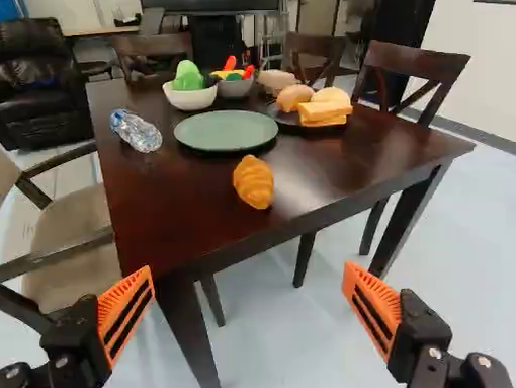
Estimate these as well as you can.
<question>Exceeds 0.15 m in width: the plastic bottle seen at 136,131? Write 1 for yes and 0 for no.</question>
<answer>0</answer>
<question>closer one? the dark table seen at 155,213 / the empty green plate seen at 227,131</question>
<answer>The dark table</answer>
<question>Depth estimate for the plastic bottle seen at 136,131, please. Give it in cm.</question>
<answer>About 50.0 cm</answer>
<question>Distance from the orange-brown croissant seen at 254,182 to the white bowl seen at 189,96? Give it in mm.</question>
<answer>About 477 mm</answer>
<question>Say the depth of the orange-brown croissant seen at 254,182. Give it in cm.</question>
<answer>About 37.6 cm</answer>
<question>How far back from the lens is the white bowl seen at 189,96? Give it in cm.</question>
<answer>About 69.8 cm</answer>
